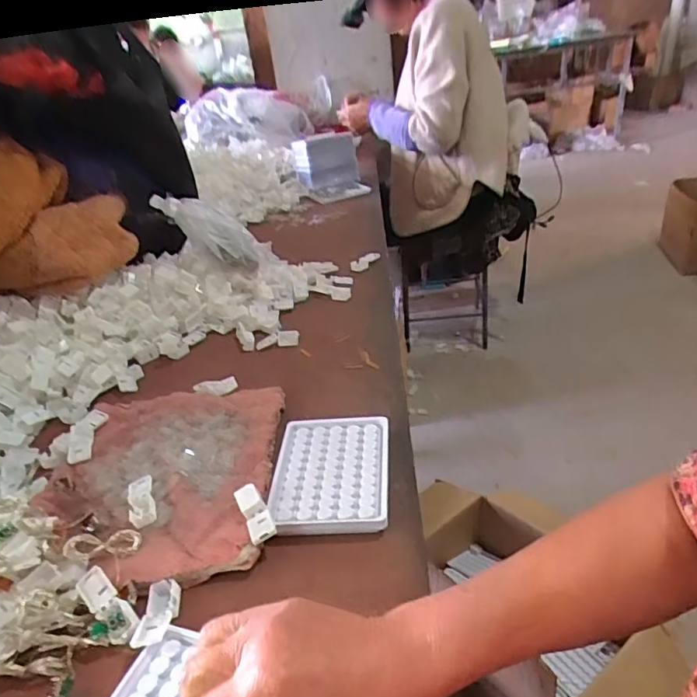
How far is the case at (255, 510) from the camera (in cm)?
41.7
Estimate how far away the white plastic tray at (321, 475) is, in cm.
46.3
